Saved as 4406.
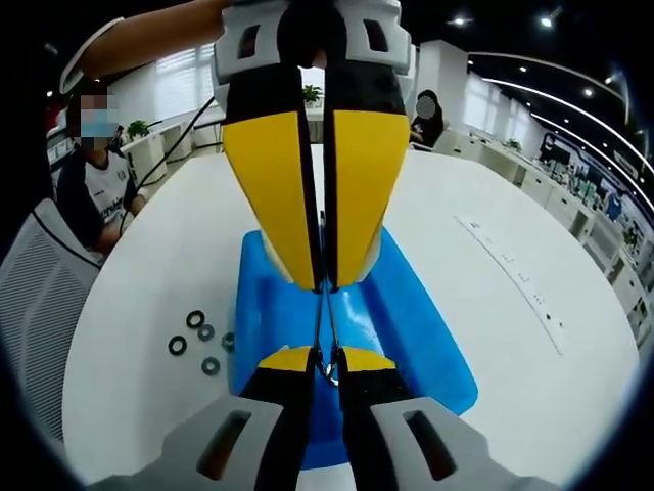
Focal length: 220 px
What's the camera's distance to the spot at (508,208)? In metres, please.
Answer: 0.399 m
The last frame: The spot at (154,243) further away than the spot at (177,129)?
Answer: No
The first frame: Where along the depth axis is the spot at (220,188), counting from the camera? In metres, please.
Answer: 0.358 m
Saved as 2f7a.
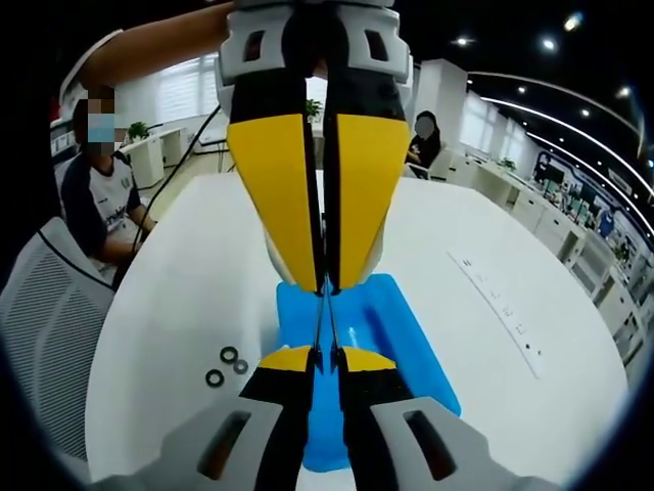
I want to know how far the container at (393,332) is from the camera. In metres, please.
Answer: 0.204 m
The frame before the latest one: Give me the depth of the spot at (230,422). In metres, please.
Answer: 0.044 m
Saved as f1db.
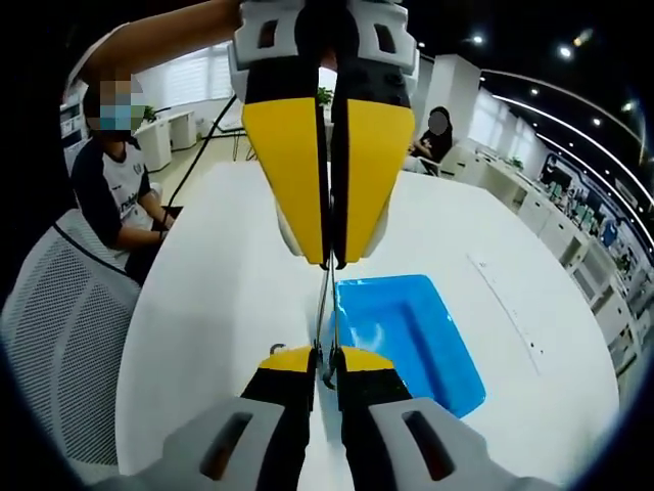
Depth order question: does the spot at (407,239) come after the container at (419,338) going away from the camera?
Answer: Yes
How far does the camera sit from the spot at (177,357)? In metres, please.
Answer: 0.167 m
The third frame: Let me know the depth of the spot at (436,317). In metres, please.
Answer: 0.211 m
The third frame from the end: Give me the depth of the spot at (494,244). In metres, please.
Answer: 0.269 m
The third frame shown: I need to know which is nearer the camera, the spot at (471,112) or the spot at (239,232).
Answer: The spot at (239,232)
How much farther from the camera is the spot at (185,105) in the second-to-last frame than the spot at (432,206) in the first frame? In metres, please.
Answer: 2.418 m
